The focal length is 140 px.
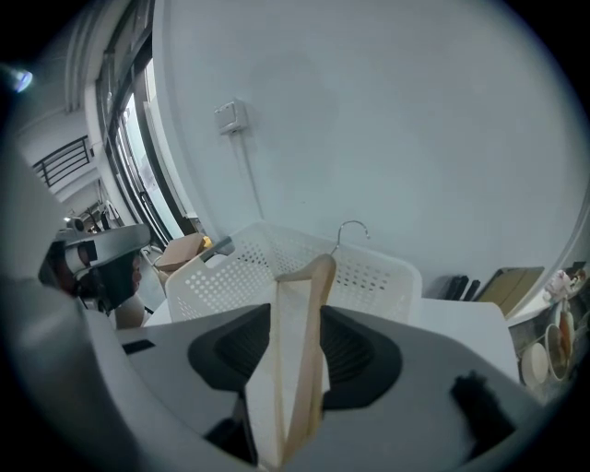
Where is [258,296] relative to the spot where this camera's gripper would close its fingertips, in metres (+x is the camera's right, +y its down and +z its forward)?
(-0.102, 0.126, 0.279)

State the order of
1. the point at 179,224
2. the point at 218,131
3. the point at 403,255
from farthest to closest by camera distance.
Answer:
1. the point at 179,224
2. the point at 403,255
3. the point at 218,131

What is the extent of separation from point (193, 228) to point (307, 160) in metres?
1.52

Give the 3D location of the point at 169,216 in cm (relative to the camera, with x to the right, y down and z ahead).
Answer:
(-143.6, -22.6, 125.6)

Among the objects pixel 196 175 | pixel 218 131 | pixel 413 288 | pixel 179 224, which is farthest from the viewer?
pixel 179 224

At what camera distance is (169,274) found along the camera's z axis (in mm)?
552

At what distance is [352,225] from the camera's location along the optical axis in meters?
0.40

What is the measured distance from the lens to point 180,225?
122.8cm

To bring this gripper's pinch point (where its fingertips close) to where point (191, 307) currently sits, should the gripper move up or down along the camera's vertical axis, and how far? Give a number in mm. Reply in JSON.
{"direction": "down", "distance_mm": 101}

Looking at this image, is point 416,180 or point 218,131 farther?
point 218,131

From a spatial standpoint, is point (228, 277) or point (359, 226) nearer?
point (228, 277)

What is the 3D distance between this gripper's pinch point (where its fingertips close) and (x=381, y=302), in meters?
0.19

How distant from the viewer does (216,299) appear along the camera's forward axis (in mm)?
287

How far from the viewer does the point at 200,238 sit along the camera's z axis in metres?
0.65

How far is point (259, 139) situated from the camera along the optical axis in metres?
0.34

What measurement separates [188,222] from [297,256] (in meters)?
1.51

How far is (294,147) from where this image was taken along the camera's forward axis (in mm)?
330

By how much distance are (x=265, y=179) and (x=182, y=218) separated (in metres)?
1.35

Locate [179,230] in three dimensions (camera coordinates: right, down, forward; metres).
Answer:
(-1.294, -0.067, 1.288)

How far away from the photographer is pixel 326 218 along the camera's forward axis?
16.55 inches

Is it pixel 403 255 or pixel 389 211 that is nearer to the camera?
pixel 389 211

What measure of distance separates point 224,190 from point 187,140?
256mm

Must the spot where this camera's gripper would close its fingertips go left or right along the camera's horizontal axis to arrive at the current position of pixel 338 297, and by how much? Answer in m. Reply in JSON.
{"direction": "right", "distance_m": 0.102}

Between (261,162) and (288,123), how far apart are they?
0.450 ft

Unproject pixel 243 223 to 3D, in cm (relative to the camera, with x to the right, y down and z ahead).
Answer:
(-21.4, -5.2, 55.6)

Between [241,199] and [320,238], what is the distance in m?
0.37

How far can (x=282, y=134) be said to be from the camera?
0.32m
